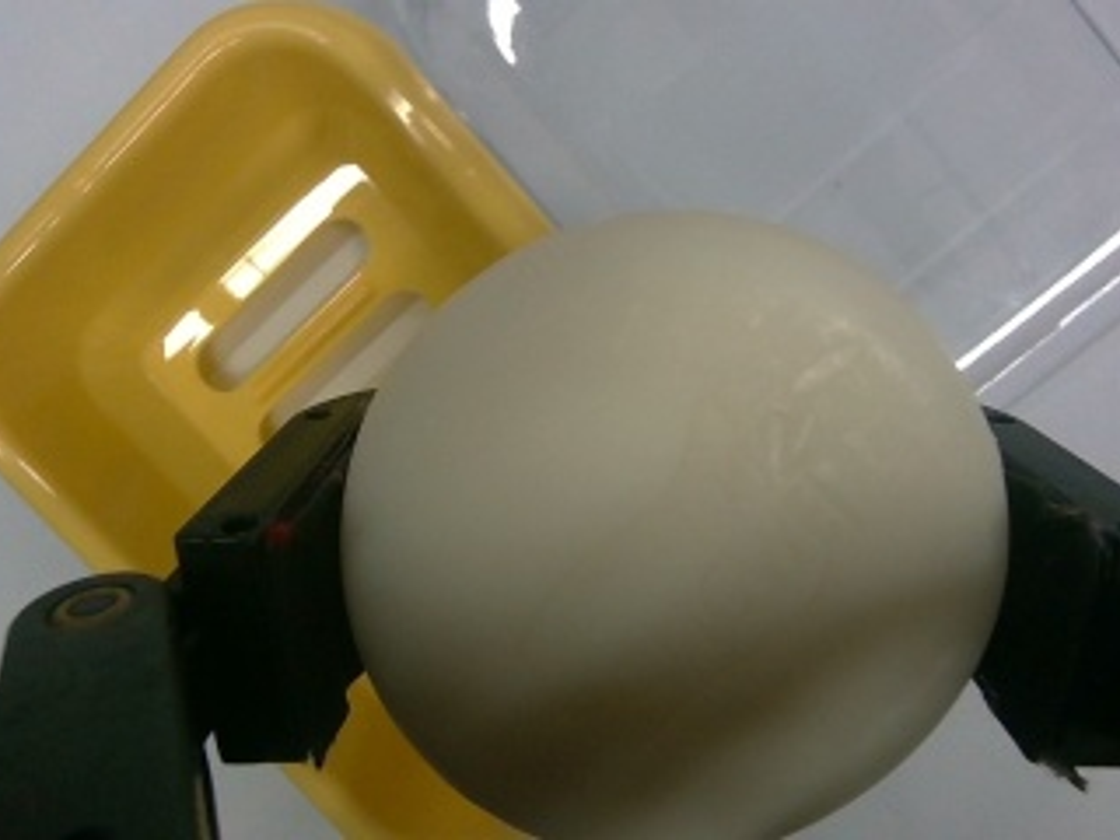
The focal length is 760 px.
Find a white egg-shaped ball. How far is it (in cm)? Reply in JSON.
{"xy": [673, 533], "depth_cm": 6.7}
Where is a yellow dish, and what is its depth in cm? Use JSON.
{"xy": [285, 180], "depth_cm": 13.6}
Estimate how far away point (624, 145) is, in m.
0.14
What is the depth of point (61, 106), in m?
0.15
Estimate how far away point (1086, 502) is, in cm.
7.1
